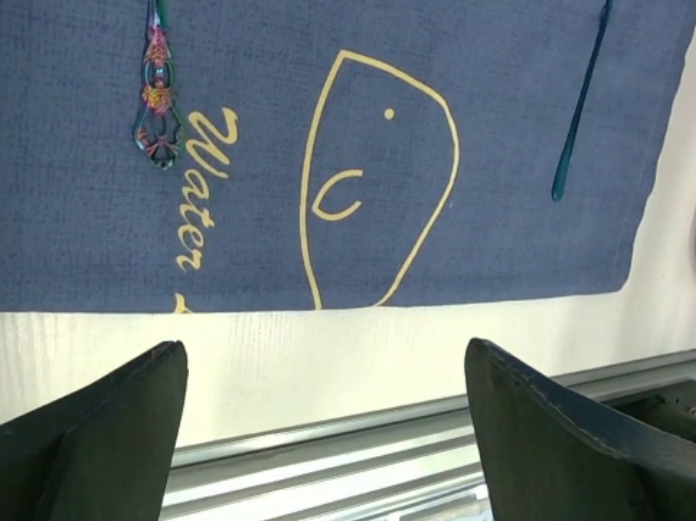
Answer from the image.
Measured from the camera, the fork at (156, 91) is 0.267 m away.
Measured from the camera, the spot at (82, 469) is 0.084 m away.
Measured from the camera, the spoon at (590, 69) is 0.418 m away.
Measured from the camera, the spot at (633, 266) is 0.521 m away.
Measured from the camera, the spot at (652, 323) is 0.566 m away.
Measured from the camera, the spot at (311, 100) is 0.310 m away.
